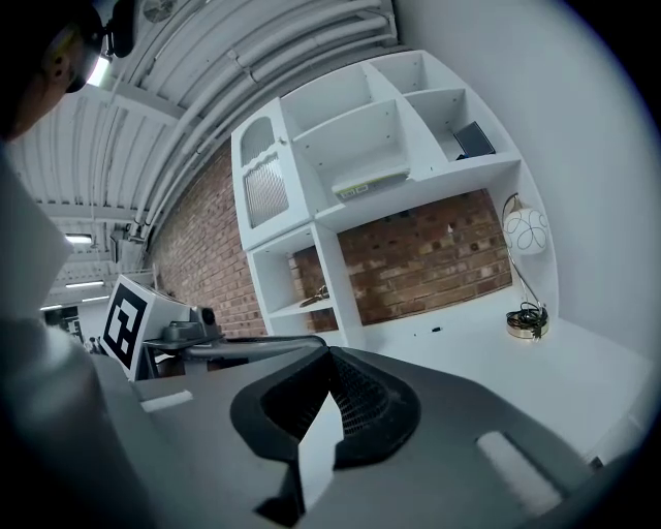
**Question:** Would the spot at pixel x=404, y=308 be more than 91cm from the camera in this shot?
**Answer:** no

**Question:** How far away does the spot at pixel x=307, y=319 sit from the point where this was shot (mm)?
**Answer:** 819mm

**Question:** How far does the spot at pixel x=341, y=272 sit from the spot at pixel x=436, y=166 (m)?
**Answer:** 0.457m

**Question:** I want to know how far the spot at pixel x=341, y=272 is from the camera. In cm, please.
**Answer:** 57.4cm

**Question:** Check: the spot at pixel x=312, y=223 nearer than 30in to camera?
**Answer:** yes

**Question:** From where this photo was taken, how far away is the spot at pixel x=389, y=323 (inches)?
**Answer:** 24.2in

